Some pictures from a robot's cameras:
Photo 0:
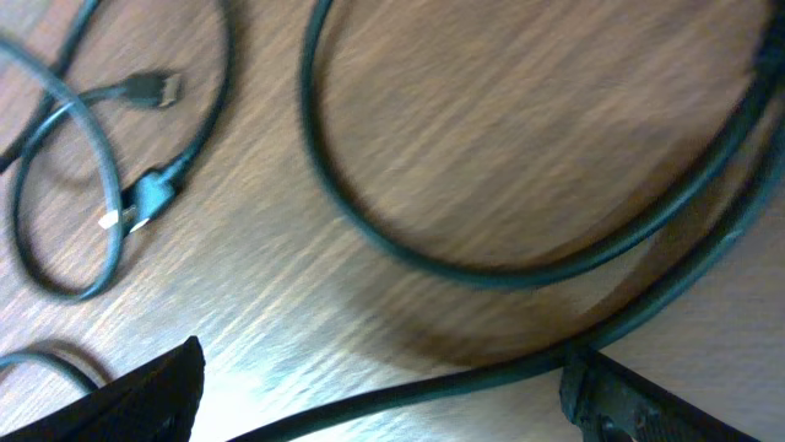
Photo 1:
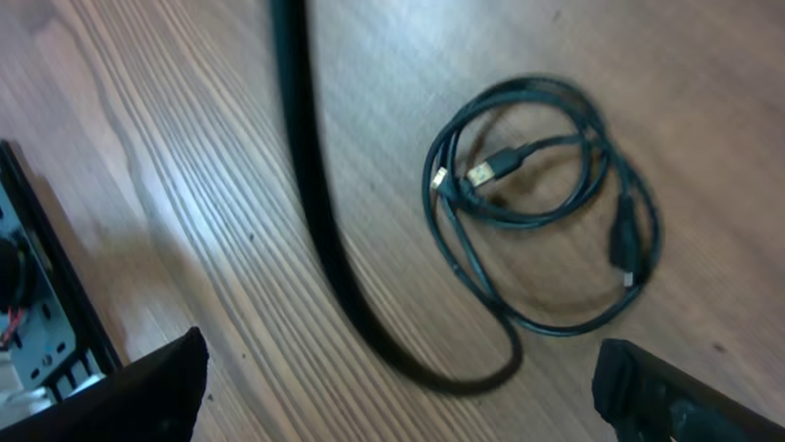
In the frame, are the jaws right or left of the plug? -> left
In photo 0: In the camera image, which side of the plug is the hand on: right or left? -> right
